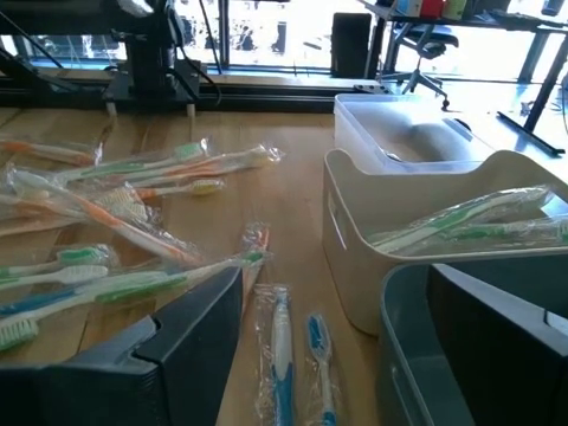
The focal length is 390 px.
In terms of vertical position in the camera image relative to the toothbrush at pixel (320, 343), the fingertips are further up.
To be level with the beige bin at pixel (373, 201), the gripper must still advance 0.24m.
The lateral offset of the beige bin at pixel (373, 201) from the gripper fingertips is 0.05m right.
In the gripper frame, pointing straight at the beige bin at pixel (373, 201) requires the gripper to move down.
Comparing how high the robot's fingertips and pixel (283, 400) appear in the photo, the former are higher.
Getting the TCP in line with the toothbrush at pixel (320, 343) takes 0.00m left and 0.11m down.
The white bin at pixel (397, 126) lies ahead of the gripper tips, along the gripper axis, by 0.44m.
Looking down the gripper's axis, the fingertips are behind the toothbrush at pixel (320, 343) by 0.11m.
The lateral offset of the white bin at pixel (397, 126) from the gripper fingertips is 0.11m right.
